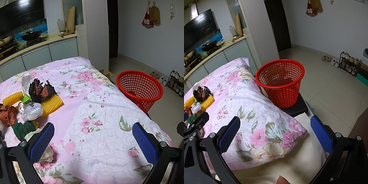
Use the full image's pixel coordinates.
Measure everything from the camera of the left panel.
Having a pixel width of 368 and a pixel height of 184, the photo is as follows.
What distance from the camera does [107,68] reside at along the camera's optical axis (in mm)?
1352

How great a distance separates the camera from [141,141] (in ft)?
0.262

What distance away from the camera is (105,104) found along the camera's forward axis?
0.831 ft

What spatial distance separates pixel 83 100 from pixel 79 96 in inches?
0.94

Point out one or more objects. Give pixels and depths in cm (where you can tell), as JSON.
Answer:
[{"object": "shoe rack", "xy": [177, 83]}, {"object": "pink floral quilt", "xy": [92, 115], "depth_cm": 22.9}, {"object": "white wrapper", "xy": [32, 111], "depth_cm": 18.9}, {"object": "green scrap", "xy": [21, 128], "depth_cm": 17.4}, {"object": "red mesh basket", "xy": [139, 89]}]

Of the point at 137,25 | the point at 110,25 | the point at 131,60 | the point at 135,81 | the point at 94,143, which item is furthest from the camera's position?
the point at 131,60

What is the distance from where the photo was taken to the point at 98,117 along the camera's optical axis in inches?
8.80

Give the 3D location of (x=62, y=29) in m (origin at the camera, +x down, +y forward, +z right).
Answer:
(-1.048, 1.313, -0.475)

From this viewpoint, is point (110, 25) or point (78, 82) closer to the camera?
point (78, 82)

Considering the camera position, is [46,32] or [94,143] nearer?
[94,143]

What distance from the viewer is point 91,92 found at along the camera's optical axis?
29.9cm

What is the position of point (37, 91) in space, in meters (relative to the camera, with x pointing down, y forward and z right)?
(-0.002, 0.249, -0.159)

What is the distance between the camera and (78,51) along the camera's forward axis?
49.59 inches

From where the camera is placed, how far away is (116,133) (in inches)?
7.45

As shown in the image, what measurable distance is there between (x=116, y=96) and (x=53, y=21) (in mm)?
1714

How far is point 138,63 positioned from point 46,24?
2051mm

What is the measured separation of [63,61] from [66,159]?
1.637 feet

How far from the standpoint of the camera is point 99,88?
0.306m
